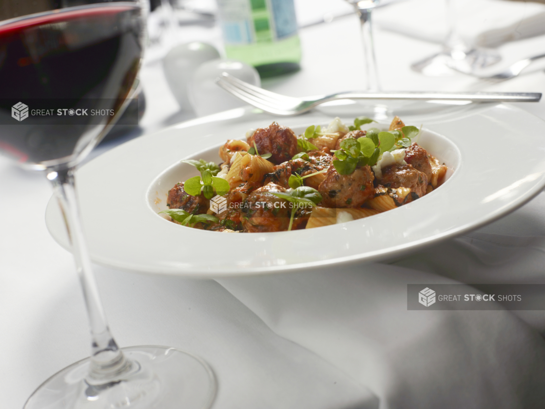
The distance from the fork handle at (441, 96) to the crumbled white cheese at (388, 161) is 82 mm.
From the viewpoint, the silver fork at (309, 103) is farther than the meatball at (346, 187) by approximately 143 mm.
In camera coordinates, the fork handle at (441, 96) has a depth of 432 mm.
